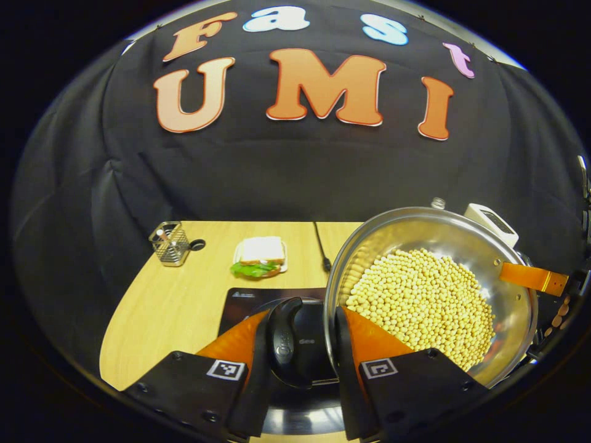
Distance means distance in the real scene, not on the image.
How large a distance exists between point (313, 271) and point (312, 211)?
11.98 inches

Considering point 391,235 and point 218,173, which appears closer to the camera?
point 391,235

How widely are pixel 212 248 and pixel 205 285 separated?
162 mm

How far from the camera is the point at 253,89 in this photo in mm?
452

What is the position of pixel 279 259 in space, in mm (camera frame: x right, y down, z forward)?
(-40, 107, 472)

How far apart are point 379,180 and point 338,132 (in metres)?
0.244

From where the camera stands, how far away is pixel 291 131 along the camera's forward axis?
53.7 cm

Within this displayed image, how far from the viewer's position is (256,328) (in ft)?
0.350

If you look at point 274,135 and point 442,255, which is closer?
point 442,255

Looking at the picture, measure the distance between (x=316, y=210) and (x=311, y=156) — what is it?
234 millimetres

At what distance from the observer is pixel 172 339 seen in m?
0.275

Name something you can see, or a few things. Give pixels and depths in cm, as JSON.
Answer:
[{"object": "induction cooktop", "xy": [239, 301], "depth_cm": 34.2}]

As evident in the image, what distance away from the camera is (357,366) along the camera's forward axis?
0.206 ft

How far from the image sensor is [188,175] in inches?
24.50

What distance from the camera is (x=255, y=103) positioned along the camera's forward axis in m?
0.485

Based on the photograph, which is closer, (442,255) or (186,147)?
(442,255)

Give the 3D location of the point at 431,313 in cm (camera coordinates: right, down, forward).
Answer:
(15.0, 11.6, 15.7)

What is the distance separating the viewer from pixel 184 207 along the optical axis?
70.9cm
